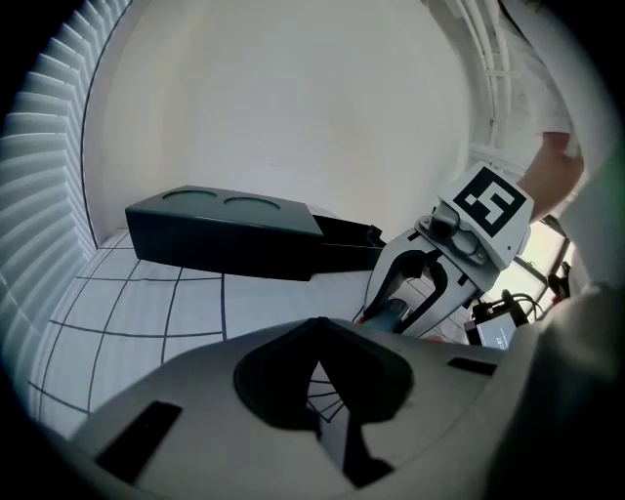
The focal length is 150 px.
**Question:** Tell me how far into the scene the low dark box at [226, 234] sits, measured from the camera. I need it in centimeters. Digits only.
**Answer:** 13.7

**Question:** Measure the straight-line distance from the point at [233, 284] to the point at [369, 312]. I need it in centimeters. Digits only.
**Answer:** 15.2

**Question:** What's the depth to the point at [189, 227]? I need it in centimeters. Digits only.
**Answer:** 12.3

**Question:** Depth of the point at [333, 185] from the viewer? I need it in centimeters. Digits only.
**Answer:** 59.6

